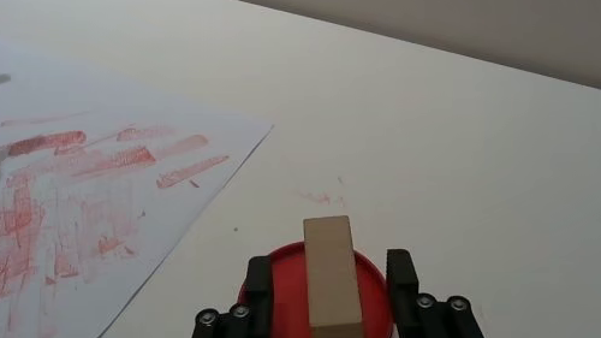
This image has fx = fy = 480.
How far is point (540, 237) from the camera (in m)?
0.24
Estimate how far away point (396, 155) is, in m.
0.28
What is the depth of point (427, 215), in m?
0.25
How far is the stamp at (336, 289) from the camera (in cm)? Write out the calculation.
Physical size ≈ 1.8 cm
Endpoints: (307, 292), (359, 287)
Size in the image = √((359 − 307)² + (292 − 287)²) = 52 px
Depth = focal length × physical size / size in the image = 480 × 1.8 / 52 = 16.6 cm
